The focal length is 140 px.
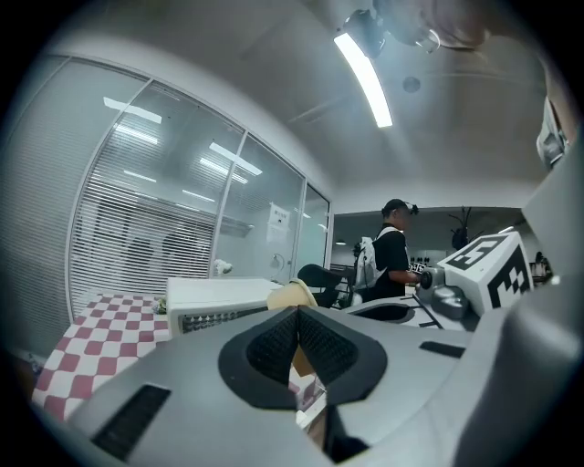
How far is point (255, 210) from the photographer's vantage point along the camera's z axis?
132.7cm

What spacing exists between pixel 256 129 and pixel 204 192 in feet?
3.164

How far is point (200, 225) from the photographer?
0.935 meters

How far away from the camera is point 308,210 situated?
205.8 cm

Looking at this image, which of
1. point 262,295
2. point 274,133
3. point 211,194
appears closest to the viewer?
point 262,295

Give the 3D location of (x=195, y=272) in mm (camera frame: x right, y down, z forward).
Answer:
(-731, 286, 889)

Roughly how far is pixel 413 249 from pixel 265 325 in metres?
6.691

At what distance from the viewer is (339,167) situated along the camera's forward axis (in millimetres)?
2667

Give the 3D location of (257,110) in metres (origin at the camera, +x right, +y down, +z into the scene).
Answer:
(-0.422, -1.473, 1.288)

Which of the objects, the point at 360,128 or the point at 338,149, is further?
the point at 338,149

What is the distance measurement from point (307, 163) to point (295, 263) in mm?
1503

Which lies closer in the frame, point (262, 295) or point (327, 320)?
point (327, 320)

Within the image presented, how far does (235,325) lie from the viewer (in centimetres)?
7.5

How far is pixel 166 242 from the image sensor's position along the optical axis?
749 mm

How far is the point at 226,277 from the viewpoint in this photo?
2.699ft

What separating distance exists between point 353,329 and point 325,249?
2.450 meters

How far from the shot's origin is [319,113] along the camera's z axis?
1653mm

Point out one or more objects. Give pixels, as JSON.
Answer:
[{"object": "container", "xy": [292, 295]}]
